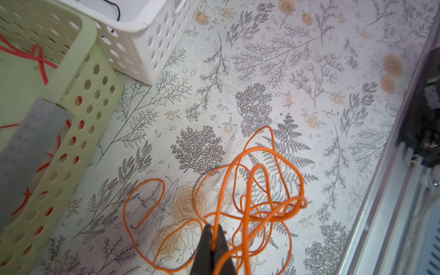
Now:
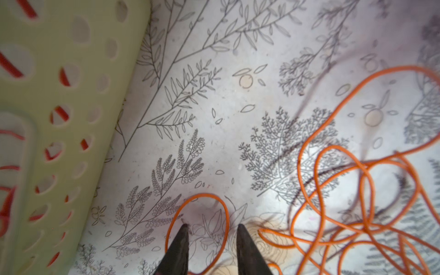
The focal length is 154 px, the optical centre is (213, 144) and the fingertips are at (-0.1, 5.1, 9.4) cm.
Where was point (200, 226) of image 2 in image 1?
[150, 199]
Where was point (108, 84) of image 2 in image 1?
[100, 117]
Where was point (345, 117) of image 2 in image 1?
[217, 128]
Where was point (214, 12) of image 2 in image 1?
[154, 90]
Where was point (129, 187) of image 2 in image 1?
[101, 181]
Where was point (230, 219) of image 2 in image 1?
[169, 190]
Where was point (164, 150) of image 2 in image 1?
[128, 154]
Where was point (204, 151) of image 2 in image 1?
[152, 151]
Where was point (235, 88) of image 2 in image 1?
[166, 120]
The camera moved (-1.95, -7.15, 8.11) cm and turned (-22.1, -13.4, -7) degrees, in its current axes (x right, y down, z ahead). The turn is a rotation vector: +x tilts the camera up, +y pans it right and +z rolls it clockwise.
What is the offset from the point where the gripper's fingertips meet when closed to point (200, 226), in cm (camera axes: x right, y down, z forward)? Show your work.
In image 1: (150, 199)
Lens distortion: small
With the camera's turn undone = (150, 199) rotated by (22.1, 13.4, 7) degrees = (189, 131)
Shift in y = 131 - 226 = -95 px
Pixels from centre = 131 - 144 = -13 px
Depth = (focal length * move down - pixels from centre * move ahead) / shift = (154 * (-7.15) - (-13) * 8.11) / (-95) = (-1101.1 - (-105.43)) / (-95) = -995.67 / (-95) = 10.5 cm
Right of the camera ~ -0.9 cm
Down from the camera ~ 5.2 cm
From the fingertips = (right, down, depth) - fingertips = (-0.9, 5.2, 10.5) - (-0.1, 5.1, 9.4) = (-0.8, 0.1, 1.1) cm
Is that point where the fingertips would close? maybe
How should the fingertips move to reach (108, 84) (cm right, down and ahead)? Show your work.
In image 1: (100, 117)
Lens distortion: small
With the camera's turn undone = (100, 117) rotated by (22.1, 13.4, 7) degrees = (143, 44)
Shift in y = 44 - 84 = -40 px
Pixels from centre = 44 - 144 = -100 px
Depth = (focal length * move down - pixels from centre * move ahead) / shift = (154 * (-7.15) - (-100) * 8.11) / (-40) = (-1101.1 - (-811)) / (-40) = -290.1 / (-40) = 7.3 cm
Right of the camera ~ -5.1 cm
Down from the camera ~ -2.6 cm
From the fingertips = (right, down, depth) - fingertips = (-5.1, -2.6, 7.3) - (-0.1, 5.1, 9.4) = (-5.0, -7.7, -2.1) cm
Is that point where the fingertips would close? no
